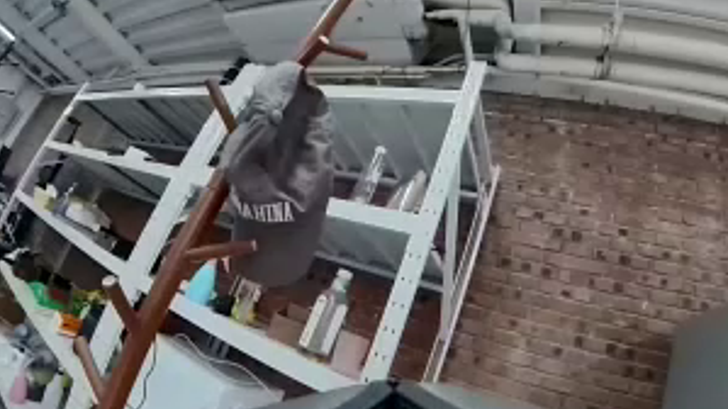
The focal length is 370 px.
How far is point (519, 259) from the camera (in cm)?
143.2
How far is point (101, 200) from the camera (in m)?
2.535
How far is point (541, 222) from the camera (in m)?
1.471
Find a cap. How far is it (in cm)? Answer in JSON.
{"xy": [278, 144], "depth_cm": 39.3}
